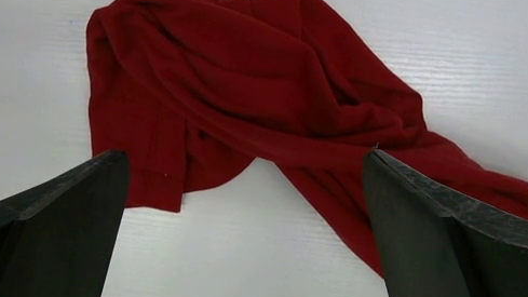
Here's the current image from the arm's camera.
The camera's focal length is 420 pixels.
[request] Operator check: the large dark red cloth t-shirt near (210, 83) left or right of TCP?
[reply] Going by the photo, left.
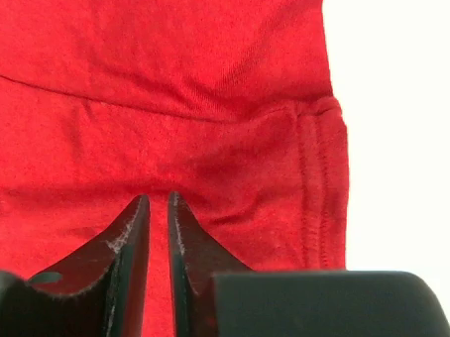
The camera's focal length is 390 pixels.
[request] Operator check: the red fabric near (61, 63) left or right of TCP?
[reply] Going by the photo, left.
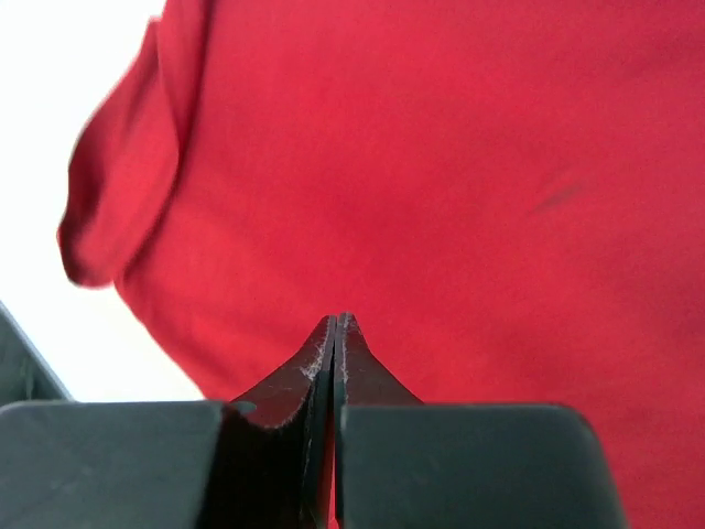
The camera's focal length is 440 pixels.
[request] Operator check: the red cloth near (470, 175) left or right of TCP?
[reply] Going by the photo, right.
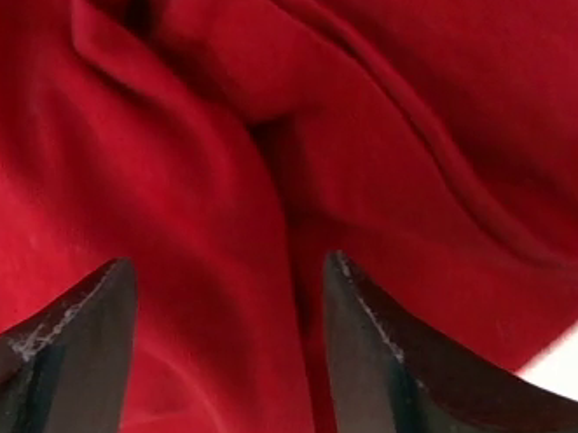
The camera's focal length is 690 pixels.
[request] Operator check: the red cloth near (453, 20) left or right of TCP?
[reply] Going by the photo, right.
